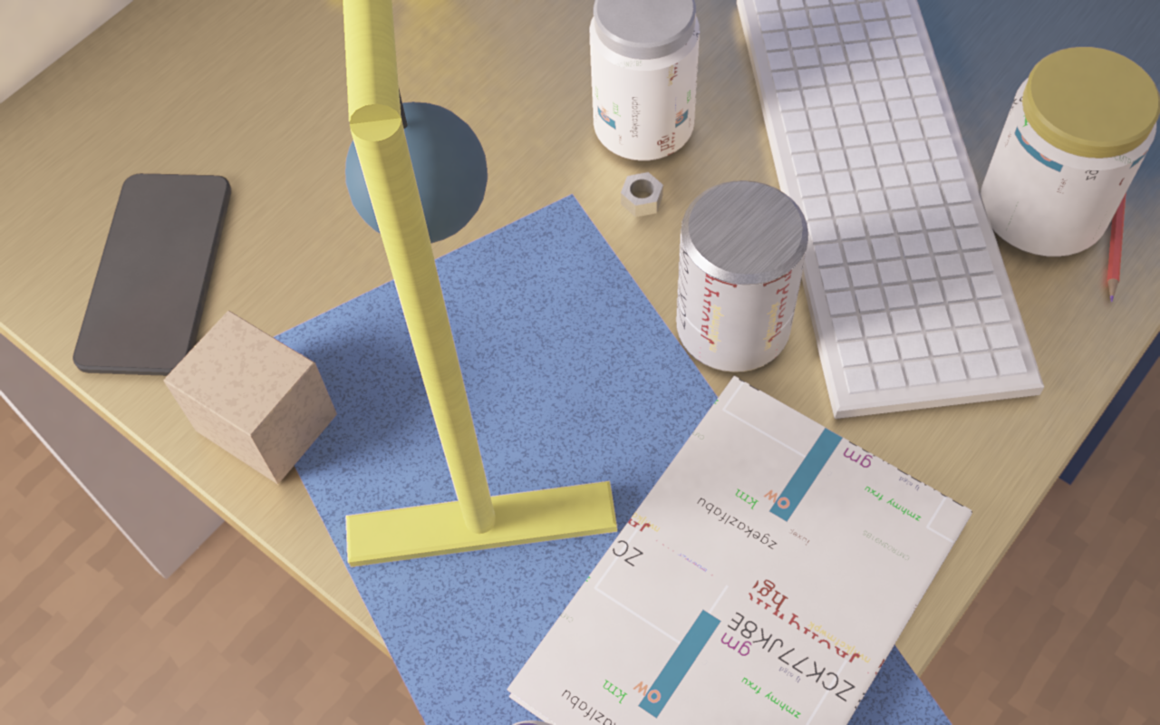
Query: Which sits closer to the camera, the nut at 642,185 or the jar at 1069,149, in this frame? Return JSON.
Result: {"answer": "jar"}
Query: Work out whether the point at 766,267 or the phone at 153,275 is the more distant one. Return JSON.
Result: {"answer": "phone at 153,275"}
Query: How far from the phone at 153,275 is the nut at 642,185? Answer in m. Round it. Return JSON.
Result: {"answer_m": 0.34}
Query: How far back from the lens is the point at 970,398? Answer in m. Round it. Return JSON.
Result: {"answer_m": 0.82}
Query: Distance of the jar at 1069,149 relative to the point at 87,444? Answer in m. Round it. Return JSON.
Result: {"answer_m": 0.95}
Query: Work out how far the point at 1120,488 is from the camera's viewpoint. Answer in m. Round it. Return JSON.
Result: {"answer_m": 1.56}
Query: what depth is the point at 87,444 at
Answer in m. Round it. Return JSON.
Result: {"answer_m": 1.29}
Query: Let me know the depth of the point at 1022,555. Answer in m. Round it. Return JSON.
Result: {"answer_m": 1.53}
